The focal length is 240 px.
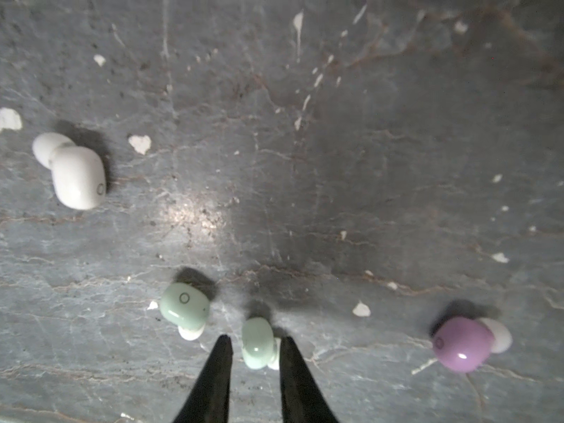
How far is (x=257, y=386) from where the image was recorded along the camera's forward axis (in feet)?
0.423

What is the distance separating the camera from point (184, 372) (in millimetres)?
125

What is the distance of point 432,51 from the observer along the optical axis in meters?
0.077

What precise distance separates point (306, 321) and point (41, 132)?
13.2cm

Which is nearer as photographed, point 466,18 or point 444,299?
point 466,18

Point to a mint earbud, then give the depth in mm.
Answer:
(257, 342), 101 mm

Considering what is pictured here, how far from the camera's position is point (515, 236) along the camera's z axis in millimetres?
99

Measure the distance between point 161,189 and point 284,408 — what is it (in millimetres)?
89

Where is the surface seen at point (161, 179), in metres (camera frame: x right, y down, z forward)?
(-0.047, -0.012, 0.088)

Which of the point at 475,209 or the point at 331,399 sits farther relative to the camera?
the point at 331,399

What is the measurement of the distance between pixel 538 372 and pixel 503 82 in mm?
125

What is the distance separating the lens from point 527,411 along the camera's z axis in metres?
0.133

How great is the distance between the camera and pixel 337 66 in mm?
77

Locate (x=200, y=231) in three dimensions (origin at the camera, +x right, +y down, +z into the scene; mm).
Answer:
(-35, 8, 96)

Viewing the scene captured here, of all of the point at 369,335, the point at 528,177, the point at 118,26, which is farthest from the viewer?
the point at 369,335

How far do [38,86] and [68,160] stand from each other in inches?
1.15

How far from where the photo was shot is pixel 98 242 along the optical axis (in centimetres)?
9.7

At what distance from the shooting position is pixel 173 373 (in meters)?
0.126
